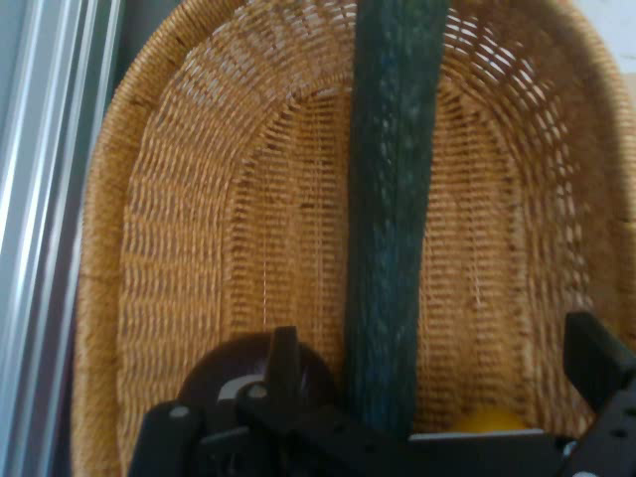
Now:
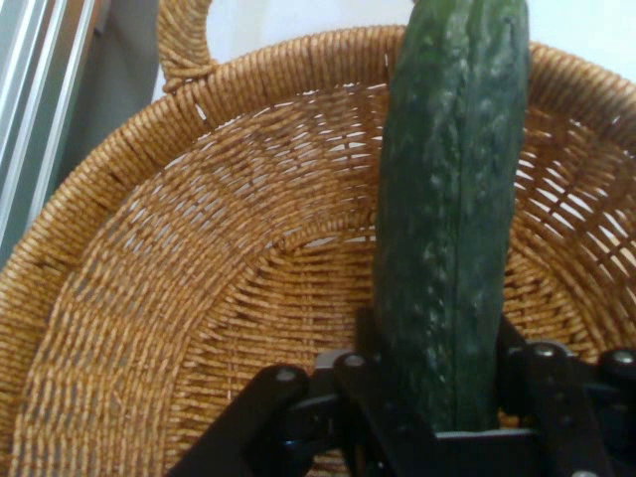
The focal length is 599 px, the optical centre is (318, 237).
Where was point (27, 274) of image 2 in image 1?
[125, 109]
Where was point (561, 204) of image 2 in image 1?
[495, 55]
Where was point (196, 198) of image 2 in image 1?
[235, 58]
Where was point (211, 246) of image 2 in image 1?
[247, 96]
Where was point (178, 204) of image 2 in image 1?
[222, 62]
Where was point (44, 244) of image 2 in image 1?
[135, 88]
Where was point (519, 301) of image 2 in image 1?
[463, 127]
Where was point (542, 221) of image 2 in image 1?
[483, 68]
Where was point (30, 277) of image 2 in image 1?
[127, 111]
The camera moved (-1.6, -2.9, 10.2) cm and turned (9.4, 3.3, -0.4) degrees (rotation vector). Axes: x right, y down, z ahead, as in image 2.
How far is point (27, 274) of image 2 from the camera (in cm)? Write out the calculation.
Same point in image 1: (125, 109)
Lens distortion: small
With the camera's turn undone = (125, 109) rotated by (-9.4, -3.3, 0.4) degrees = (91, 206)
Shift in y = 206 − 274 = -68 px
Pixels from centre = 206 − 237 = -31 px
Depth = (focal length × move down − pixels from centre × move ahead) ÷ shift = (599 × (-2.9) − (-31) × 10.2) ÷ (-68) = (-1737.1 − (-316.2)) ÷ (-68) = -1420.9 ÷ (-68) = 20.9 cm
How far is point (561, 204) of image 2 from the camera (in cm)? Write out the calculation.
Same point in image 1: (495, 55)
Lens distortion: small
With the camera's turn undone = (495, 55) rotated by (-9.4, -3.3, 0.4) degrees = (453, 161)
Shift in x = 453 − 561 = -108 px
Pixels from centre = 453 − 318 = 135 px
Depth = (focal length × move right − pixels from centre × move ahead) ÷ shift = (599 × (-1.6) − 135 × 10.2) ÷ (-108) = (-958.4 − 1377) ÷ (-108) = -2335.4 ÷ (-108) = 21.6 cm
